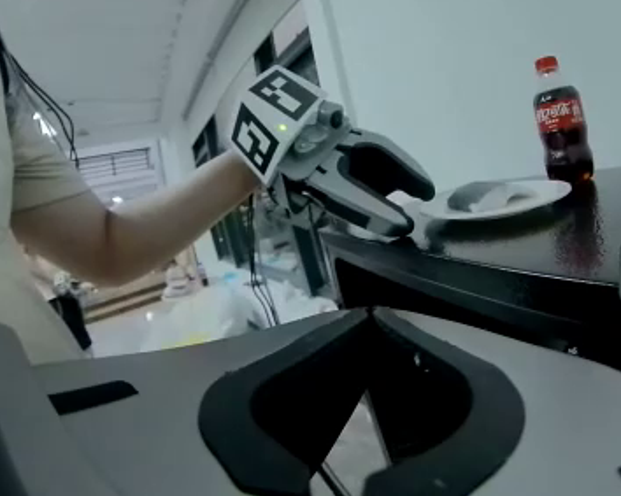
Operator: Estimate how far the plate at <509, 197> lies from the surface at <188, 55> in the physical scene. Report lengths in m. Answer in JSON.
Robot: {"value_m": 3.05}
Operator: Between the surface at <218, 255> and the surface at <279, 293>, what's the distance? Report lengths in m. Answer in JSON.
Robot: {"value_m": 2.08}
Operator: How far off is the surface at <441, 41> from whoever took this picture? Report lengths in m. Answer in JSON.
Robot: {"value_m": 0.41}
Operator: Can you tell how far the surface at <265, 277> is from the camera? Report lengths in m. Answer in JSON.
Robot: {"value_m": 2.48}
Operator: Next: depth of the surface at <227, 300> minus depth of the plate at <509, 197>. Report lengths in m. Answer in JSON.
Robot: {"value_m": 1.82}
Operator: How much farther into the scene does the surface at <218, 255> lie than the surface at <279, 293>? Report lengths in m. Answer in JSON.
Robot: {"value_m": 1.77}
